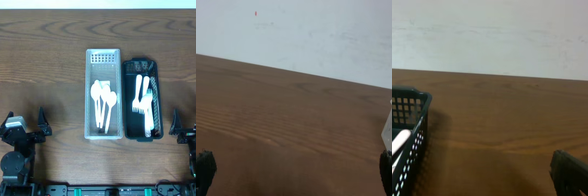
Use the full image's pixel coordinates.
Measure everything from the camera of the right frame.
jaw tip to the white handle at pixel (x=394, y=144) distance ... 256 mm
